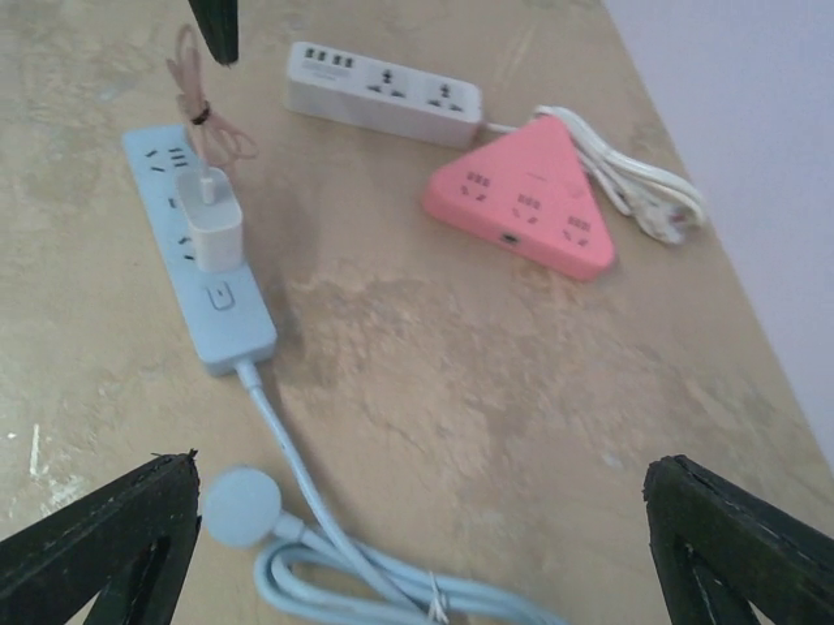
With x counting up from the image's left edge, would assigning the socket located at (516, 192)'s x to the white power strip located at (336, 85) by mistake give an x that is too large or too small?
too large
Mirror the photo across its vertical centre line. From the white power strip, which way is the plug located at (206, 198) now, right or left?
right
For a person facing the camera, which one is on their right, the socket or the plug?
the plug
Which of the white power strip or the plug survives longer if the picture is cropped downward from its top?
the plug
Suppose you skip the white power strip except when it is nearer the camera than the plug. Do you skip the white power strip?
yes
